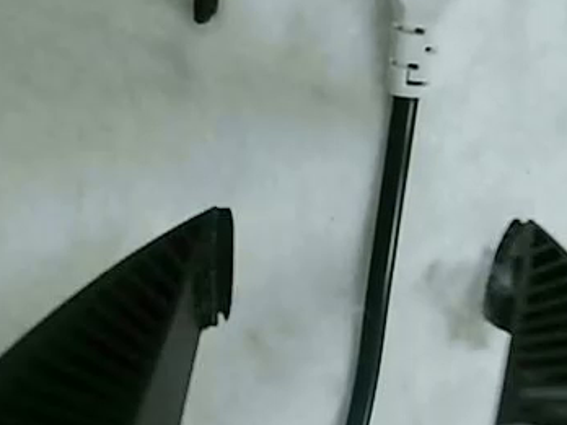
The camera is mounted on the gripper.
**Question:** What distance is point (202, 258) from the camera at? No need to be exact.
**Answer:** 0.12 metres, roughly.

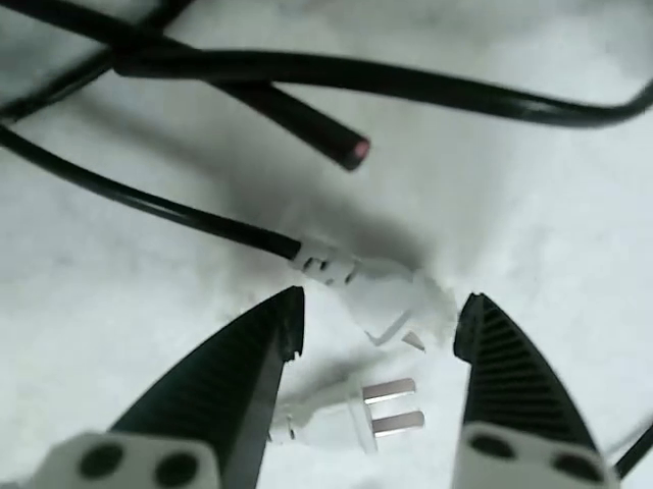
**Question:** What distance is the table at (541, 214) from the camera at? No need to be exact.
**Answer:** 0.13 metres, roughly.

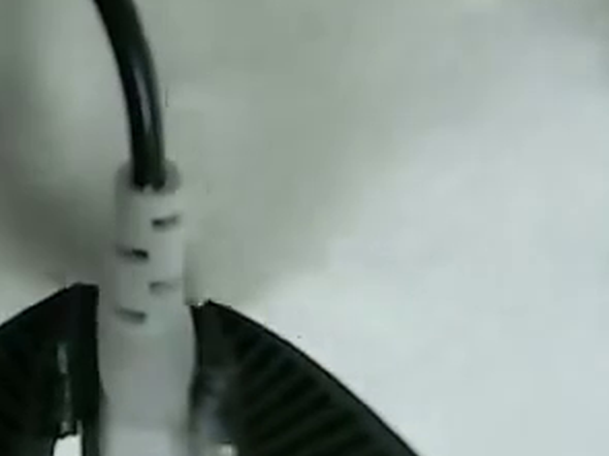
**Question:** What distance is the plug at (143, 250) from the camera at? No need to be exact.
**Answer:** 0.10 metres, roughly.

